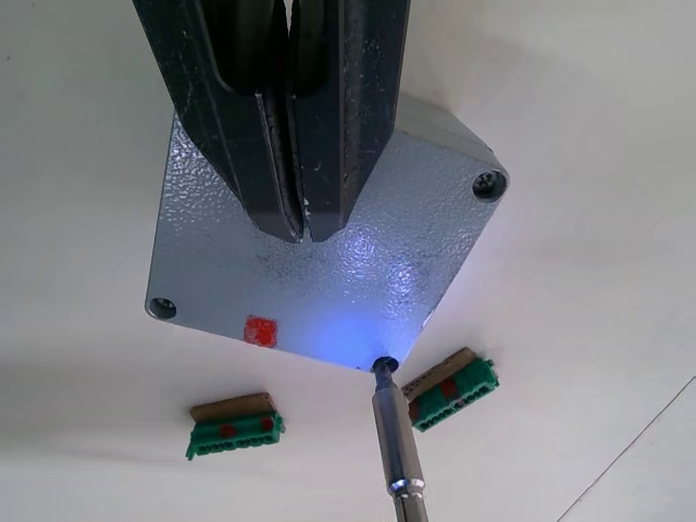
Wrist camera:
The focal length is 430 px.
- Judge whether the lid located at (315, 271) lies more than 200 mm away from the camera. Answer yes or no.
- No
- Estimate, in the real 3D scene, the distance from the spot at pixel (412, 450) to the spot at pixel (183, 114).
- 79 mm
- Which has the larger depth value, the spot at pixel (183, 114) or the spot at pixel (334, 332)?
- The spot at pixel (334, 332)
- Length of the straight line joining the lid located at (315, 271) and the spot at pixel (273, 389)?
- 116 mm
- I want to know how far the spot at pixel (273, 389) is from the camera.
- 198 mm
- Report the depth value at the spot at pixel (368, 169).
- 86 mm
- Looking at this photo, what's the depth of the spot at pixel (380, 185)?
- 85 mm
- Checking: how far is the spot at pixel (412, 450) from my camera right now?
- 91 mm
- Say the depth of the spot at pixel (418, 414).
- 192 mm
